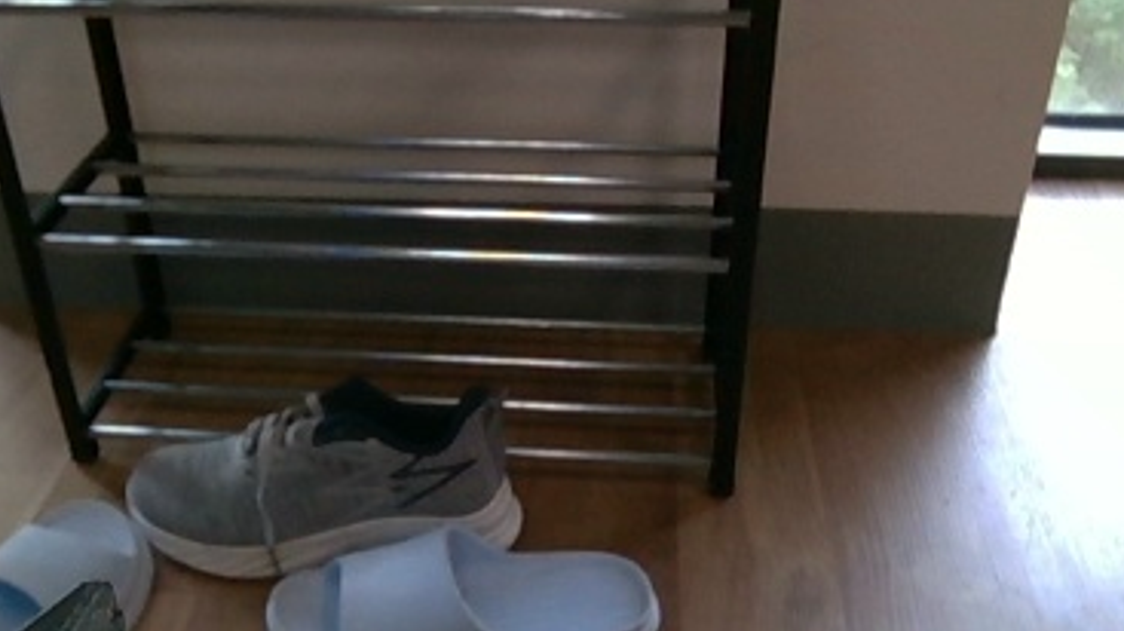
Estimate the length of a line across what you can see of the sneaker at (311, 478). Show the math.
True span ≈ 25.5 cm
Edge pixels: (127, 501), (504, 454)
Span in the image = √((504 − 127)² + (501 − 454)²) = 380 px
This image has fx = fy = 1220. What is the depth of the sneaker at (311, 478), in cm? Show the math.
Depth = focal length × true span / span in the image = 1220 × 25.5 / 380 = 81.9 cm
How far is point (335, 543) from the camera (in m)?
0.787
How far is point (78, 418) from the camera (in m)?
0.922
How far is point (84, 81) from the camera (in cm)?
101.0
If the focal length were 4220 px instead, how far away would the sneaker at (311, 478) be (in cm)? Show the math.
Depth = focal length × true span / span in the image = 4220 × 25.5 / 380 = 283.2 cm
